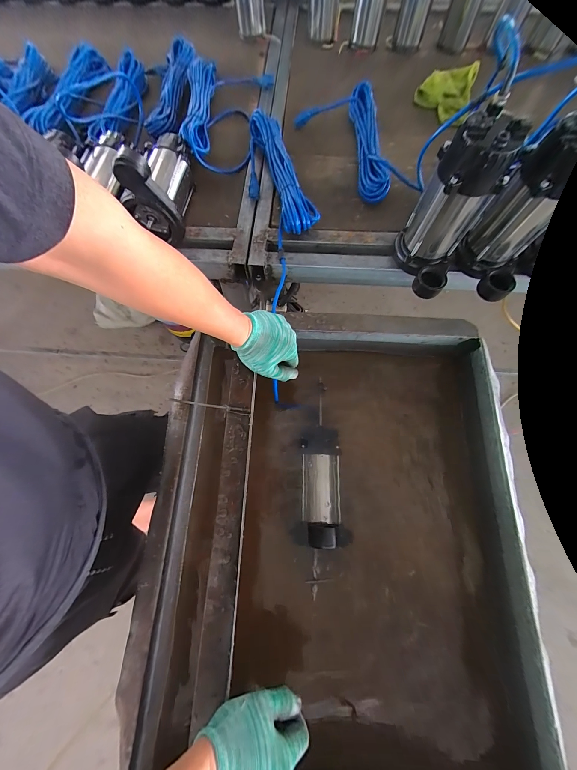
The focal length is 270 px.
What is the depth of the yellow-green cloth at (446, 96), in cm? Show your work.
Edges: (427, 109), (478, 60)
True span ≈ 19.5 cm
Apparent span = √((478 - 427)² + (109 - 60)²) = 71 px
Depth = focal length × true span / apparent span = 270 × 19.5 / 71 = 74.2 cm
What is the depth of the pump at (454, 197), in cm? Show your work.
Edges: (519, 117), (416, 295)
True span ≈ 35.6 cm
Apparent span = √((519 - 416)² + (295 - 117)²) = 206 px
Depth = focal length × true span / apparent span = 270 × 35.6 / 206 = 46.7 cm
